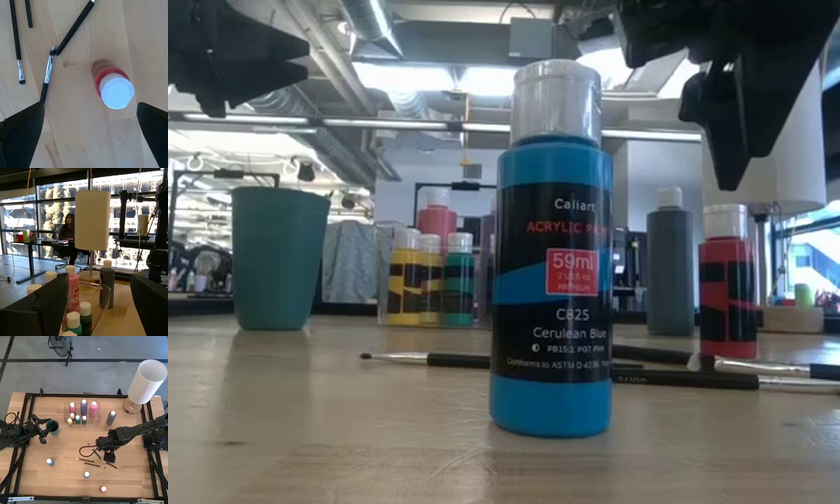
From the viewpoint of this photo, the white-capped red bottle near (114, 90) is 12 cm away.
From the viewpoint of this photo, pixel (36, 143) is 9 cm away.
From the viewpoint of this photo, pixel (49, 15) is 20 cm away.
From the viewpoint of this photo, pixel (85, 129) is 25 cm away.
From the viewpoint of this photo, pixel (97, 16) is 20 cm away.
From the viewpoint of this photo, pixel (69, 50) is 21 cm away.
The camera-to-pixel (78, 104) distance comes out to 23 cm.
